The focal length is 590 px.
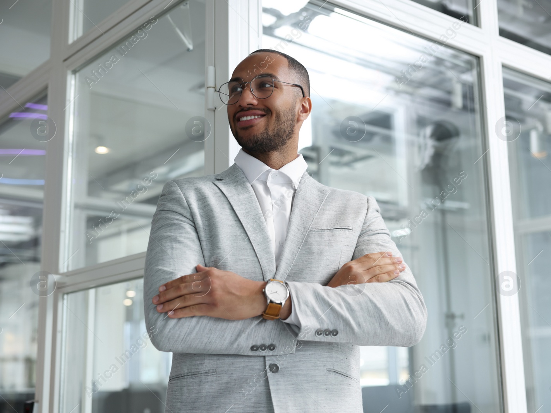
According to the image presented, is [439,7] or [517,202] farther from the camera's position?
[517,202]

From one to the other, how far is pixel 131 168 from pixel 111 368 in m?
0.87

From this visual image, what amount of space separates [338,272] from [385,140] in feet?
9.88

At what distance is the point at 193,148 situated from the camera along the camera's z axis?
2.10m

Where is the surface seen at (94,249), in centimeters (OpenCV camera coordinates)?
(-78, 18, 253)

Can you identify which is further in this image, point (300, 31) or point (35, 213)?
point (35, 213)

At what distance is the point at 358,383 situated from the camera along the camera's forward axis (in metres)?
1.41

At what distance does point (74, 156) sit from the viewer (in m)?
2.74

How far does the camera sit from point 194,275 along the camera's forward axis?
1.26 metres

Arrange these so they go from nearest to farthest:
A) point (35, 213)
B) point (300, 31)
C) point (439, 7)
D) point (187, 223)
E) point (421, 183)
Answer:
point (187, 223)
point (300, 31)
point (439, 7)
point (35, 213)
point (421, 183)

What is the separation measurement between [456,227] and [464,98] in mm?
1020

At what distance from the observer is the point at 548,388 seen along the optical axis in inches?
122

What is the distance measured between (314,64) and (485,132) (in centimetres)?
84

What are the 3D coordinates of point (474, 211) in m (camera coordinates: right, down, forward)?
(0.94, 0.02, 2.78)

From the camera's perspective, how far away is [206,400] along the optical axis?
126 centimetres

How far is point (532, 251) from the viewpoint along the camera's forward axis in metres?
3.23

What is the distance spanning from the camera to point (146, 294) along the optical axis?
1.32 m

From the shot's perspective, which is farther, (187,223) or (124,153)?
(124,153)

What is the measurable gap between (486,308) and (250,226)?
157 centimetres

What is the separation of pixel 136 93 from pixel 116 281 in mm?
767

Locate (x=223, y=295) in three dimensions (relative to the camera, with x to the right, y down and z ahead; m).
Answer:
(-0.11, 0.19, 1.22)

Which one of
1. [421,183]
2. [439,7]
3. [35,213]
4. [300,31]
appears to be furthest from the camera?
[421,183]

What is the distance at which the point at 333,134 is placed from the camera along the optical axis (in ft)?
10.7
